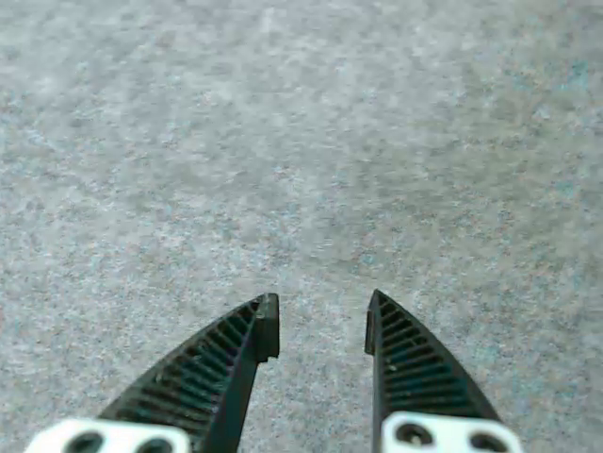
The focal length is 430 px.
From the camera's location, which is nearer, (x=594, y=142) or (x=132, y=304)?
(x=594, y=142)

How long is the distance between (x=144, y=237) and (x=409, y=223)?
10.5 centimetres

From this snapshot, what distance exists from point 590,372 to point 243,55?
0.607 feet

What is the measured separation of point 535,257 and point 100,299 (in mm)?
175

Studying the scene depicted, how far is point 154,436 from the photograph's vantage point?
0.236 ft

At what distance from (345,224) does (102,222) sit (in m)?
0.098

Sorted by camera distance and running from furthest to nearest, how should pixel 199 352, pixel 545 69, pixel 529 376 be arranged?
pixel 529 376 > pixel 545 69 > pixel 199 352

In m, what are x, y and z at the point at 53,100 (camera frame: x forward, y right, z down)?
(0.166, -0.092, -0.047)

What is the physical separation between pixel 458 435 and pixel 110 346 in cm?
15.4

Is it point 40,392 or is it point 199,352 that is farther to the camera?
point 40,392

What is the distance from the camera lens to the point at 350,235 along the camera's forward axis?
16.8cm

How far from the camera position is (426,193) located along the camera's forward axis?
0.163 meters

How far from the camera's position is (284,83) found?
0.523 ft

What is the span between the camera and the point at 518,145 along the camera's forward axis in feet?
0.520

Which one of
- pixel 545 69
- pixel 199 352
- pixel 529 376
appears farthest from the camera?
pixel 529 376

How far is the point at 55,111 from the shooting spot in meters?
0.167

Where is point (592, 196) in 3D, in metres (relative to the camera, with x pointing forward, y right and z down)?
(0.160, 0.112, -0.009)

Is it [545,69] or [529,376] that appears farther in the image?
[529,376]

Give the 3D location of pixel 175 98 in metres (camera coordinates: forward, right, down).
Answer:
(0.163, -0.044, -0.047)

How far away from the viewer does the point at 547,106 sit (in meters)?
0.155

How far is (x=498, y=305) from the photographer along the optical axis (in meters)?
0.170

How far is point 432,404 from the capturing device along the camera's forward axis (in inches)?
3.22
